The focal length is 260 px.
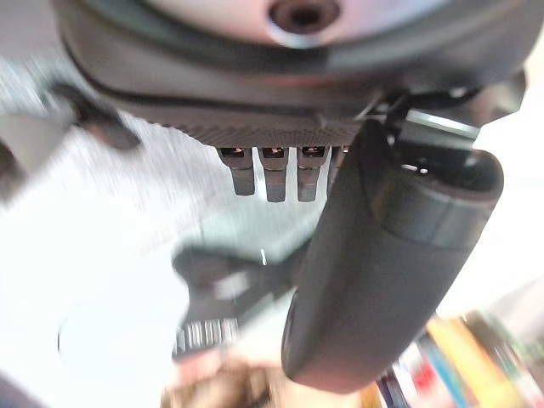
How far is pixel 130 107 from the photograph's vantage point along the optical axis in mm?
58

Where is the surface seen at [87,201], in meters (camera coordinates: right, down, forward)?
(-0.463, -0.029, 0.606)

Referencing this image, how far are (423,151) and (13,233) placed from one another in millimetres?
954

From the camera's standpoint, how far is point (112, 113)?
57.8 cm

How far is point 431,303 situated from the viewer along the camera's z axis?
6.3 cm

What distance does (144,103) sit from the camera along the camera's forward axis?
0.057 meters

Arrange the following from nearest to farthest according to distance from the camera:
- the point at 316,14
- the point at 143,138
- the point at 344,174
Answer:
the point at 316,14, the point at 344,174, the point at 143,138

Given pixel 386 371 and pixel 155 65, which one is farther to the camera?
pixel 386 371

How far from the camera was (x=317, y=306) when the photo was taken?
0.245 feet

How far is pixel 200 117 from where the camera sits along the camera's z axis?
6.5 cm

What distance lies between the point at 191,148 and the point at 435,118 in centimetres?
57.6

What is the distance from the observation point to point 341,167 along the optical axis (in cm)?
6.9

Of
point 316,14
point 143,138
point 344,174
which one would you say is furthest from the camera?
point 143,138

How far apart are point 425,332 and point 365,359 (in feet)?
2.862

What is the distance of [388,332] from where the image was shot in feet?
0.229

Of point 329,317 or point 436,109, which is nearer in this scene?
point 436,109

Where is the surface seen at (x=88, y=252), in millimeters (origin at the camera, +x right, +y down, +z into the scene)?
(-468, 90, 616)

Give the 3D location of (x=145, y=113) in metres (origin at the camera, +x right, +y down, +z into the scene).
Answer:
(-0.033, -0.024, 0.061)

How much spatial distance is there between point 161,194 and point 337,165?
0.531m

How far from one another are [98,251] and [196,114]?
0.701 m

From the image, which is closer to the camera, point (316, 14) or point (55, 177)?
point (316, 14)

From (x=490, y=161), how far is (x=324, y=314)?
5.4cm

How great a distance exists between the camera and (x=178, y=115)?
2.50 inches
